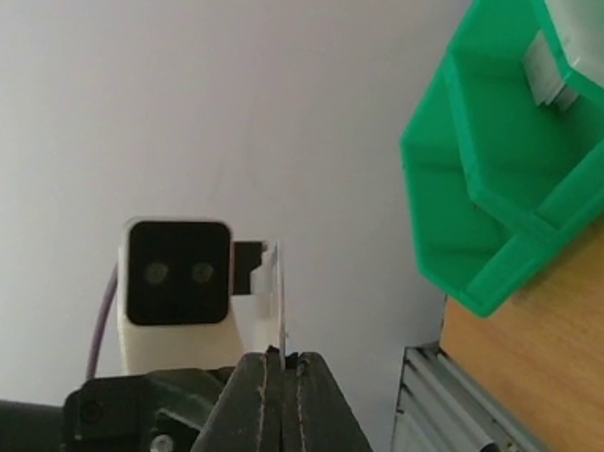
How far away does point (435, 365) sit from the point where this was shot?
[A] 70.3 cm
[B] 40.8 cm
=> A
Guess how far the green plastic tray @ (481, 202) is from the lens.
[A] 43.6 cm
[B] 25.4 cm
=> A
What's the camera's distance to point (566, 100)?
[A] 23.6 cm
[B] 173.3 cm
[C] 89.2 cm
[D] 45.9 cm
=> D
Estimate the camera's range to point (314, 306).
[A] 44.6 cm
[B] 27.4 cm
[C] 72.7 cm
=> C
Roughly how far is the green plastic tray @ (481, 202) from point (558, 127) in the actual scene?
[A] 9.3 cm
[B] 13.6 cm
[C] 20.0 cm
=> A
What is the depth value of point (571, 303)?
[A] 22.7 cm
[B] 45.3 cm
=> B
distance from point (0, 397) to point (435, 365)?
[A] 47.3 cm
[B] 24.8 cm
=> A
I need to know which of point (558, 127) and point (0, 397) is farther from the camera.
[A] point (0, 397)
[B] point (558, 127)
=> A
